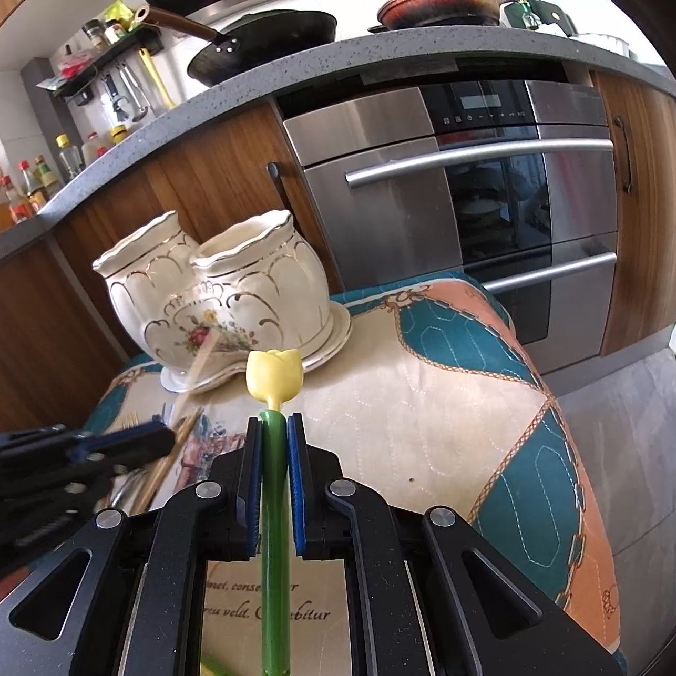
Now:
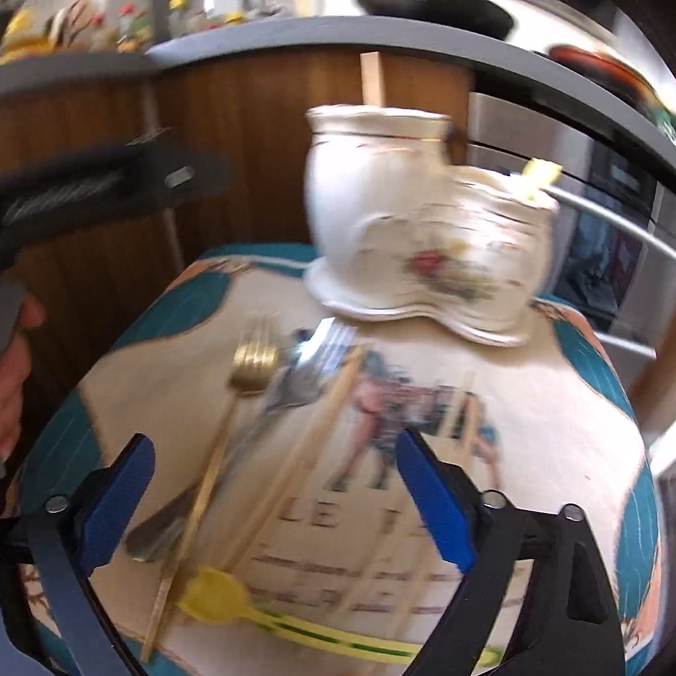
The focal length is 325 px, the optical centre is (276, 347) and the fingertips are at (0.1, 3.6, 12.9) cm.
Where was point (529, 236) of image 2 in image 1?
[252, 276]
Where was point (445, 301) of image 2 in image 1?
[244, 355]
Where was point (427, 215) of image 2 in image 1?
[180, 303]
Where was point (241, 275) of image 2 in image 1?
[136, 381]
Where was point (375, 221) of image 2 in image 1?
[146, 329]
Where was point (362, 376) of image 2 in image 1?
[189, 439]
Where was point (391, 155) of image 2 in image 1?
[128, 280]
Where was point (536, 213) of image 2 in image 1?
[251, 251]
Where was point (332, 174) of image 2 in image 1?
[116, 307]
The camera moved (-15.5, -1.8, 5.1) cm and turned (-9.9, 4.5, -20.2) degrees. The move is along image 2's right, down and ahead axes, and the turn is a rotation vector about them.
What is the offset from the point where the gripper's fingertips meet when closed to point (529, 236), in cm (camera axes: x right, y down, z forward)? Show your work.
Same point in image 1: (252, 276)
Lens distortion: too large to triangulate
Depth ≈ 13.9 cm
Right of the camera ≈ 14.8 cm
Down from the camera ≈ -6.5 cm
Offset = (right, down, depth) − fingertips = (14.8, -6.5, 13.9) − (0.1, 3.6, 12.9) = (14.7, -10.1, 1.0) cm
Between the fingers? no
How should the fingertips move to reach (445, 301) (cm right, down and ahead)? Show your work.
Same point in image 1: (244, 355)
Lens distortion: too large to triangulate
Depth ≈ 20.0 cm
Right of the camera ≈ 11.6 cm
Down from the camera ≈ -3.2 cm
Offset = (right, down, depth) − fingertips = (11.6, -3.2, 20.0) − (0.1, 3.6, 12.9) = (11.5, -6.8, 7.1) cm
Between the fingers? no
